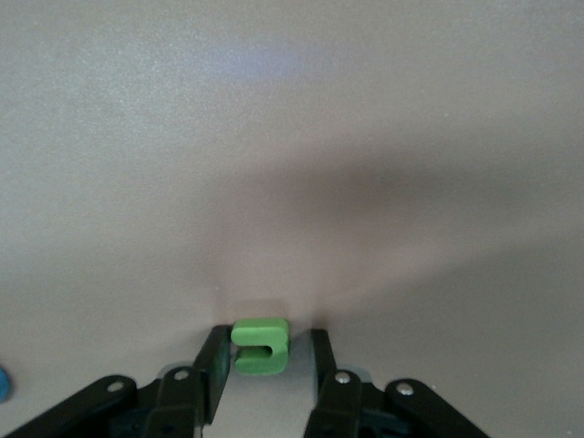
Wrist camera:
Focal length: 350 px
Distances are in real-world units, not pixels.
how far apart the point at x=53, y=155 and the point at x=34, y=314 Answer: 7.3cm
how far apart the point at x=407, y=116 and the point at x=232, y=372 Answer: 13.4cm
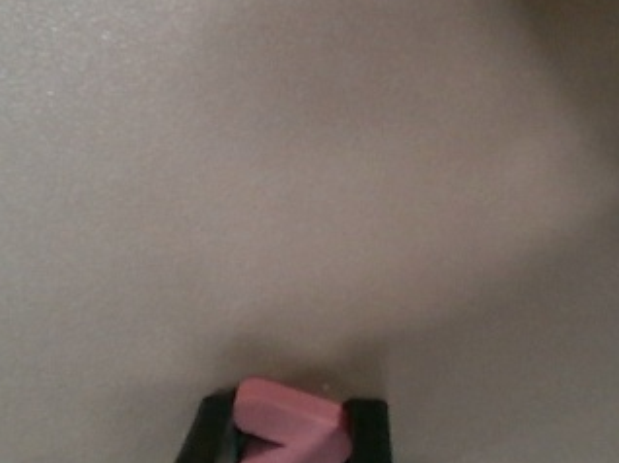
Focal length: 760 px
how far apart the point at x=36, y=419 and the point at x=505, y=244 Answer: 10.5cm
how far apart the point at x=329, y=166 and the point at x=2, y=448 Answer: 9.4cm
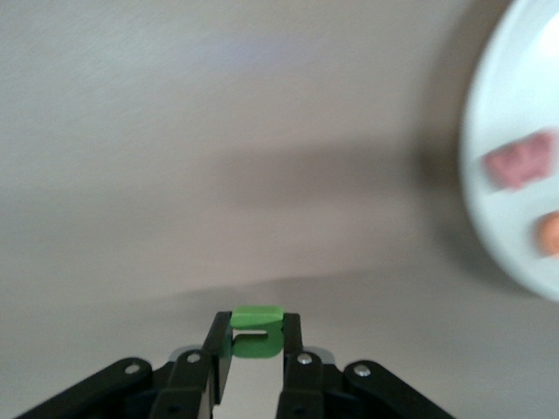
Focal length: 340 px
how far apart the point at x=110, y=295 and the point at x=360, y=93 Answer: 18.2cm
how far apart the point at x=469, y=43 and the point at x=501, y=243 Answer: 10.1cm
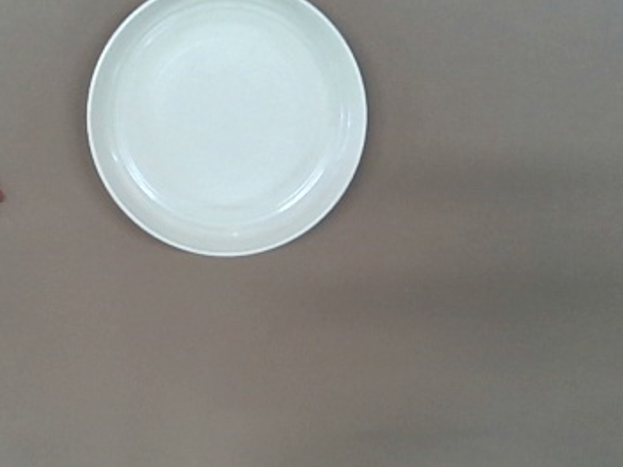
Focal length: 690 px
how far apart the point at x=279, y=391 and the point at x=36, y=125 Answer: 29.5cm
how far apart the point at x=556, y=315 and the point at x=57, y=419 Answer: 43.0cm
